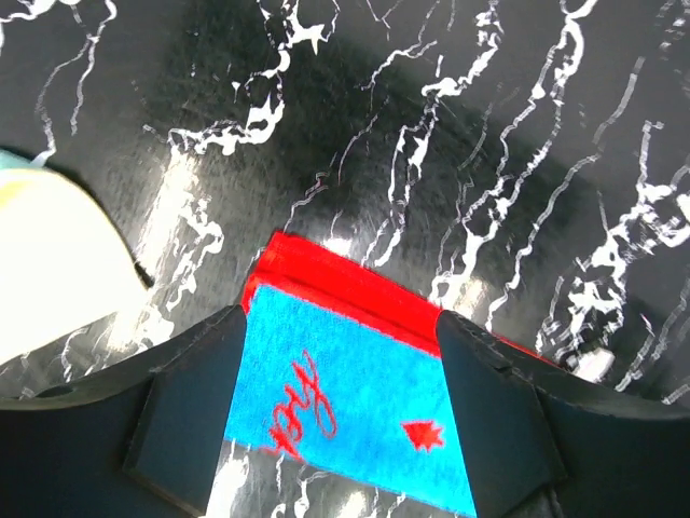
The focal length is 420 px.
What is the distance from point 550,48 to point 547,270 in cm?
13.7

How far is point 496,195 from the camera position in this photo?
262 millimetres

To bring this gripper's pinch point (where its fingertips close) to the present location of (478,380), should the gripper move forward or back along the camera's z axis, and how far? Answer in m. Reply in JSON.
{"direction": "back", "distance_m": 0.043}

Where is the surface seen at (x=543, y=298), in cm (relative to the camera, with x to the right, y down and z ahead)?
(13.7, 2.5, 29.0)

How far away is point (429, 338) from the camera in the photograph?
0.285m

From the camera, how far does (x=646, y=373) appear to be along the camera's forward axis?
1.064 ft

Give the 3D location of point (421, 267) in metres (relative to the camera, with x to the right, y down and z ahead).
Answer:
(0.048, 0.003, 0.270)

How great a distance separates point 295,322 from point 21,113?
0.600 ft

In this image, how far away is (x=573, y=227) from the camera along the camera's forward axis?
0.908ft

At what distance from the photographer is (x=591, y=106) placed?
253mm

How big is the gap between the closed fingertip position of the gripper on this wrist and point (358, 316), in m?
0.122

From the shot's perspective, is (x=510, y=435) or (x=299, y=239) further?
(x=299, y=239)

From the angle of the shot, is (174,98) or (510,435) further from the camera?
(174,98)

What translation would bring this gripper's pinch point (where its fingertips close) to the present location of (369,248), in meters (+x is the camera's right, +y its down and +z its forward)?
(0.016, -0.028, 0.112)

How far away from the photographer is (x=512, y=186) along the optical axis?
10.31 inches

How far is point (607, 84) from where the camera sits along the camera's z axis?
0.823 feet

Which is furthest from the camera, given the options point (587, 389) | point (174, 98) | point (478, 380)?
point (174, 98)

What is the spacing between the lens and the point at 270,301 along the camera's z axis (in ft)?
0.842

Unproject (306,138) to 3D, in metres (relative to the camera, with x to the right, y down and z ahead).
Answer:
(-0.022, -0.070, 0.236)

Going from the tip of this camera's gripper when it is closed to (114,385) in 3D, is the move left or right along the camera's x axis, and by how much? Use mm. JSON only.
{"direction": "left", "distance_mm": 40}

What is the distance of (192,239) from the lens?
0.244 meters

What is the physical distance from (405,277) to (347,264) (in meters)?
0.039

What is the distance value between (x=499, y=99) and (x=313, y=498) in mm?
304

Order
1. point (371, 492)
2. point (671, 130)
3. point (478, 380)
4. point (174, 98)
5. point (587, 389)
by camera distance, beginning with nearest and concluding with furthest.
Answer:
point (587, 389) → point (478, 380) → point (174, 98) → point (671, 130) → point (371, 492)

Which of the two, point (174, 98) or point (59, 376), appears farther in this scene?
point (59, 376)

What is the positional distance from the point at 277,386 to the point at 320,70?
0.192 meters

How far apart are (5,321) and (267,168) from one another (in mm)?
173
